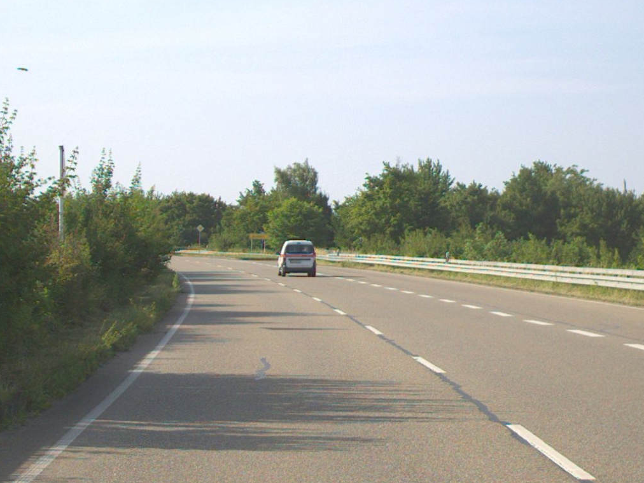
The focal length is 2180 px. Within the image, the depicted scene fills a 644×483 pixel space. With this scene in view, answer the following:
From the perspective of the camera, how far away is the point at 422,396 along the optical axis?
21814 mm

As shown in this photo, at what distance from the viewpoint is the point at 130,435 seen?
1738 cm

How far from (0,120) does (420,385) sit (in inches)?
220

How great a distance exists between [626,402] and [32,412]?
18.9ft

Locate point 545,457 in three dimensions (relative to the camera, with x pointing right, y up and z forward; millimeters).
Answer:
(1594, -1534, 15543)

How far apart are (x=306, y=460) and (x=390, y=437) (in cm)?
181

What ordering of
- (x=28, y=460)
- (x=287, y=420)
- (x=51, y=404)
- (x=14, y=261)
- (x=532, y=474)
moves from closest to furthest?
(x=532, y=474)
(x=28, y=460)
(x=287, y=420)
(x=51, y=404)
(x=14, y=261)

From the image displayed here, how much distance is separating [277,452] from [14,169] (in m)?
6.44

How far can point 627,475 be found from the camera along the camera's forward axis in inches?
568

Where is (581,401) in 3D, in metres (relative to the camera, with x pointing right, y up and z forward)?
(2.51, -1.54, 21.05)

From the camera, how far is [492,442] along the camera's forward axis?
1679 centimetres

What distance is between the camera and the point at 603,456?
15.7 m

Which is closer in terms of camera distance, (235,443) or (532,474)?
(532,474)

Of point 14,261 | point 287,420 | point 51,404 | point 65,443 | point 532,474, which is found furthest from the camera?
point 14,261

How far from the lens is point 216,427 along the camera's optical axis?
18247 millimetres

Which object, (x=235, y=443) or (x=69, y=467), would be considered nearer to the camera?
(x=69, y=467)

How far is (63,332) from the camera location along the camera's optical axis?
30124 millimetres

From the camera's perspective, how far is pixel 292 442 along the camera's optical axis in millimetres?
16866

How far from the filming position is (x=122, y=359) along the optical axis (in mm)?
28117

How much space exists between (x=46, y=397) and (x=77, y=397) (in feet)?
5.23

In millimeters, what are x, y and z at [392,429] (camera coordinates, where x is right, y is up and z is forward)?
(578, -1542, 17926)

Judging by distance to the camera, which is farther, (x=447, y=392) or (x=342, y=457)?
(x=447, y=392)

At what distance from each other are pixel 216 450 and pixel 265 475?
1742 mm
